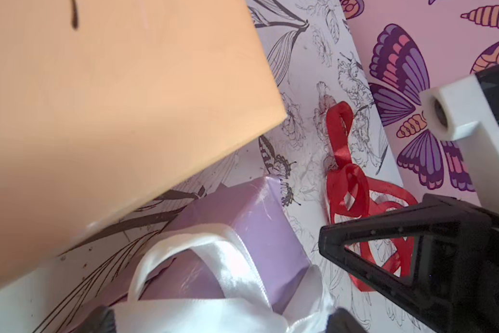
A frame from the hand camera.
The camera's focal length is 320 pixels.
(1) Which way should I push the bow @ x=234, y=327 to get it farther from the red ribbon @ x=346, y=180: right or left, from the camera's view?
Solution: Left.
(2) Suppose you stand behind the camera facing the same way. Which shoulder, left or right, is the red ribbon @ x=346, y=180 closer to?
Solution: Right.
